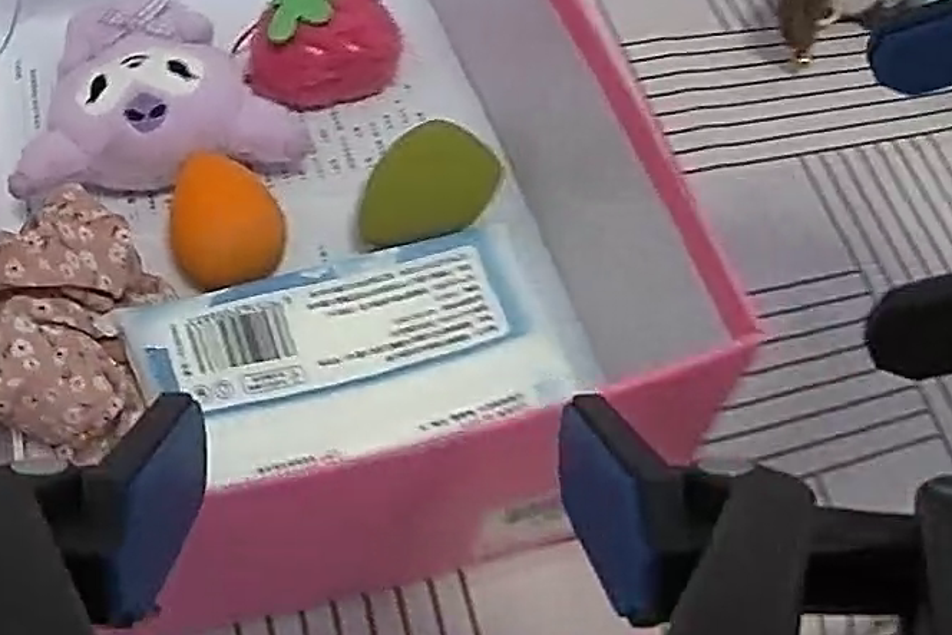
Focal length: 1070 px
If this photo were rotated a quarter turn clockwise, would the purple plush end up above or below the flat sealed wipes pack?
above
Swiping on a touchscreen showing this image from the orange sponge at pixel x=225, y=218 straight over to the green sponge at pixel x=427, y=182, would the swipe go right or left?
right
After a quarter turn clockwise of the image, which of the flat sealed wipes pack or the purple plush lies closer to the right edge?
the purple plush
